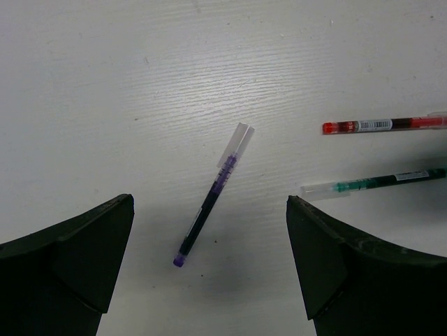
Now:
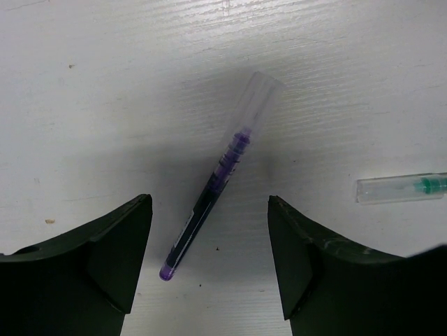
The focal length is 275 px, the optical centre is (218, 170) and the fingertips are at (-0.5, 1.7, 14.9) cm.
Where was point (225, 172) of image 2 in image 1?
[222, 179]
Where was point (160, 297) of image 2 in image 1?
[170, 288]
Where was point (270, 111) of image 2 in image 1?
[247, 144]
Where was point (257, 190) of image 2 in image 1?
[240, 195]
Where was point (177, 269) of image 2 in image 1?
[187, 257]
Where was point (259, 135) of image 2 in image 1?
[241, 158]
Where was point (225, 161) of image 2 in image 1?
[222, 172]
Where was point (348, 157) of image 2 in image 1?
[293, 172]
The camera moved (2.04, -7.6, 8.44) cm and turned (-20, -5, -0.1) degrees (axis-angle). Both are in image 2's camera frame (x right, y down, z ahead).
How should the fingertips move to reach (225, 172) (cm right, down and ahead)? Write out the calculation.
In image 1: (222, 179)
Lens distortion: small
With the camera's turn undone = (222, 179) rotated by (20, 5, 0.1) degrees = (247, 80)
Disparity in y = 80 - 172 = -92 px
Pixels from centre = 80 - 170 = -90 px
Depth = (focal length * move down - pixels from centre * move ahead) / disparity = (275 * (-7.6) - (-90) * 8.44) / (-92) = (-2090 - (-759.6)) / (-92) = -1330.4 / (-92) = 14.5 cm
Right of the camera = (x - centre x) * depth / focal length = (225 - 218) * 14.5 / 275 = 0.4 cm
Down from the camera = (y - centre y) * depth / focal length = (172 - 170) * 14.5 / 275 = 0.1 cm
Offset = (right, down, depth) - fingertips = (0.4, 0.1, 14.5) - (-0.5, 1.7, 14.9) = (0.9, -1.6, -0.4) cm
Is that point where the fingertips would close? maybe
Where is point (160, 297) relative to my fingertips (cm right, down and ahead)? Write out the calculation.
In image 1: (170, 288)
Lens distortion: small
With the camera's turn undone = (170, 288) rotated by (20, 5, 0.1) degrees = (197, 185)
Disparity in y = 185 - 297 = -112 px
Pixels from centre = 185 - 170 = 15 px
Depth = (focal length * move down - pixels from centre * move ahead) / disparity = (275 * (-7.6) - 15 * 8.44) / (-112) = (-2090 - 126.6) / (-112) = -2216.6 / (-112) = 19.8 cm
Right of the camera = (x - centre x) * depth / focal length = (160 - 218) * 19.8 / 275 = -4.2 cm
Down from the camera = (y - centre y) * depth / focal length = (297 - 170) * 19.8 / 275 = 9.1 cm
Offset = (right, down, depth) - fingertips = (-4.2, 9.1, 19.8) - (-0.5, 1.7, 14.9) = (-3.7, 7.4, 4.9) cm
Is that point where the fingertips would close? no
